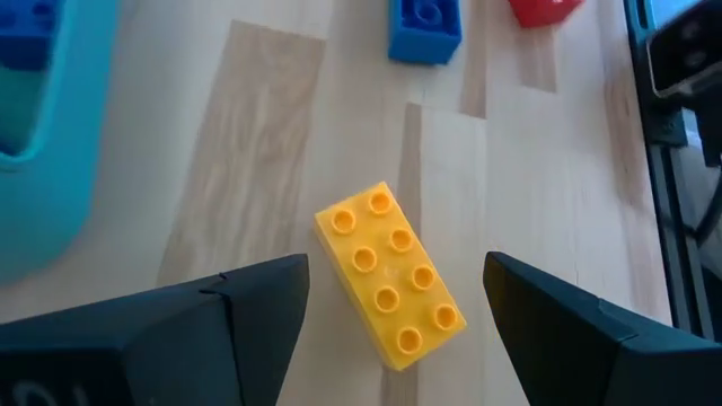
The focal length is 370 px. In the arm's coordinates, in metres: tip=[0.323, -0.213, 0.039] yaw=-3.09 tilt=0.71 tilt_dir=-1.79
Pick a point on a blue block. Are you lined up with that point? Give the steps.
Blue block: pixel (424, 20)
Spot straight below the gripper: (377, 280)
Offset right in the picture ≈ 0.023 m
Offset up in the picture ≈ 0.124 m
Picture right, in the arm's axes = (cos(yaw), sin(yaw)) = (cos(-3.09), sin(-3.09)) = (-0.999, -0.052)
Picture up, in the arm's axes = (-sin(yaw), cos(yaw)) = (0.052, -0.999)
Move = offset right · picture right + offset up · picture up = 0.023 · (-0.999, -0.052) + 0.124 · (0.052, -0.999) = (-0.017, -0.125) m
Target = tip + move = (0.323, -0.213) + (-0.017, -0.125) = (0.306, -0.338) m
Length of the move = √((-0.017)² + (-0.125)²) = 0.126 m
Lined up (within 0.02 m)? 0.126 ≥ 0.02, so no
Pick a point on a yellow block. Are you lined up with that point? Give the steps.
Yellow block: pixel (404, 303)
Spot straight below the gripper: (377, 280)
Offset right in the picture ≈ 0.010 m
Offset up in the picture ≈ -0.008 m
Picture right, in the arm's axes = (cos(yaw), sin(yaw)) = (cos(-3.09), sin(-3.09)) = (-0.999, -0.052)
Picture up, in the arm's axes = (-sin(yaw), cos(yaw)) = (0.052, -0.999)
Move = offset right · picture right + offset up · picture up = 0.010 · (-0.999, -0.052) + (-0.008) · (0.052, -0.999) = (-0.010, 0.007) m
Target = tip + move = (0.323, -0.213) + (-0.010, 0.007) = (0.313, -0.206) m
Length of the move = √((-0.010)² + 0.007²) = 0.012 m
Lined up (within 0.02 m)? 0.012 < 0.02, so yes
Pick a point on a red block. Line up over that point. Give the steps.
Red block: pixel (543, 17)
Spot straight below the gripper: (377, 280)
Offset right in the picture ≈ 0.102 m
Offset up in the picture ≈ 0.155 m
Picture right, in the arm's axes = (cos(yaw), sin(yaw)) = (cos(-3.09), sin(-3.09)) = (-0.999, -0.052)
Picture up, in the arm's axes = (-sin(yaw), cos(yaw)) = (0.052, -0.999)
Move = offset right · picture right + offset up · picture up = 0.102 · (-0.999, -0.052) + 0.155 · (0.052, -0.999) = (-0.094, -0.160) m
Target = tip + move = (0.323, -0.213) + (-0.094, -0.160) = (0.229, -0.373) m
Length of the move = √((-0.094)² + (-0.160)²) = 0.186 m
Lined up already (within 0.02 m)? 0.186 ≥ 0.02, so no
